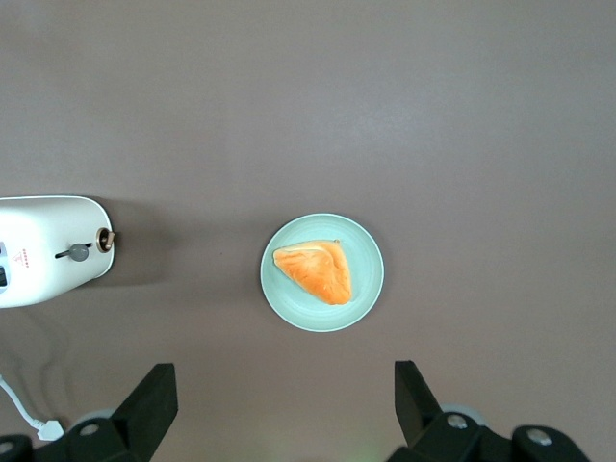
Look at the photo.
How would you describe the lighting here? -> Soft and fairly even, with gentle shadows.
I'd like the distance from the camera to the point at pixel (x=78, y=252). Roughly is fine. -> Roughly 49 cm
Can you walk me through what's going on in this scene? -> The camera looks down on a mostly bare grey surface where a browned pastry rests on a round, pale green plate. A white, rounded device with a small lever is partly cut off at the left edge, and a white cable with a connector lies below it. Two black gripper parts reach in from the bottom, not touching the food.
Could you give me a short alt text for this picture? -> A golden pastry sits on a pale green plate on a grey surface, with a white device to the left and black gripper parts along the bottom.
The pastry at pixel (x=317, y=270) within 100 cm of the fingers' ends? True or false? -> True
